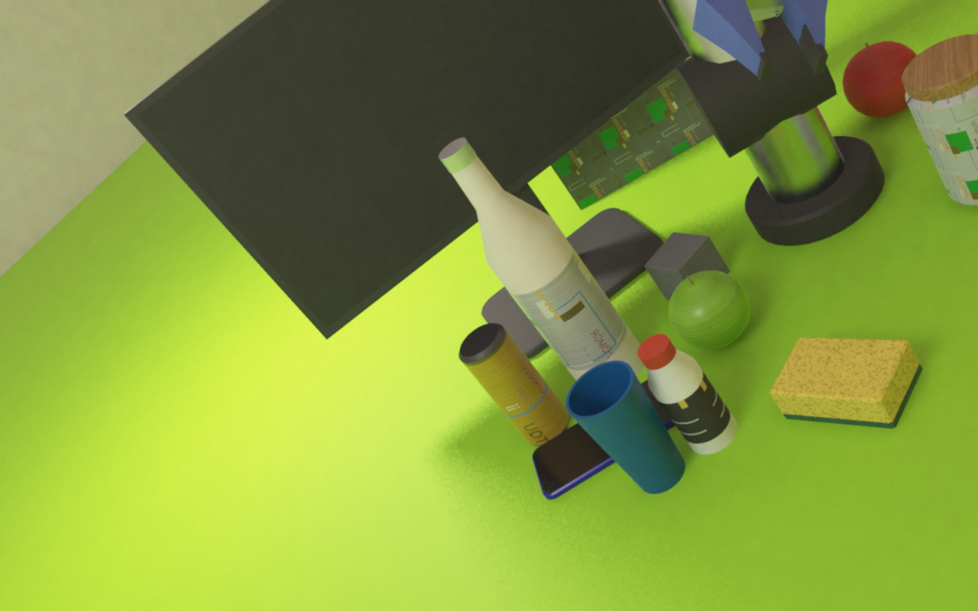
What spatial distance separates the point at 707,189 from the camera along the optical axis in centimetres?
124.8

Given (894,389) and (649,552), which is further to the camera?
(649,552)

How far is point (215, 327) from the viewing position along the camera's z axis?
1.852 meters

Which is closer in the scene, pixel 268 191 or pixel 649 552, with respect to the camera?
pixel 649 552

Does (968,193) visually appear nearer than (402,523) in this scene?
Yes

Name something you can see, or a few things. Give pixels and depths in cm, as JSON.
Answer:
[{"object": "bottle", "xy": [687, 396], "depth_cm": 88.3}, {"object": "cube", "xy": [683, 260], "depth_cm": 106.7}]

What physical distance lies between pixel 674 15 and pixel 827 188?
23.5 centimetres

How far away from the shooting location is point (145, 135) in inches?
41.64

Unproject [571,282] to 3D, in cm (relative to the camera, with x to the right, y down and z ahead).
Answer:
(7.9, -2.2, 99.8)

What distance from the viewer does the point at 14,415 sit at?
214.2 centimetres

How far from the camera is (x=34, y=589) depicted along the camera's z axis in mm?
1491

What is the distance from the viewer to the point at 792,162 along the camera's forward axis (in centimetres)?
103.1

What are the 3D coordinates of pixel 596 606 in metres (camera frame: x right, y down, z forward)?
(0.089, 0.249, 0.866)

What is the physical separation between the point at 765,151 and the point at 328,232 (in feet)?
1.547

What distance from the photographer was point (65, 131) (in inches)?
132.85

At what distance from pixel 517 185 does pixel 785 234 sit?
1.012 ft

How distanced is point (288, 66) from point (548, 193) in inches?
20.09

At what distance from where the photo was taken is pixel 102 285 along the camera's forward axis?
8.181 feet
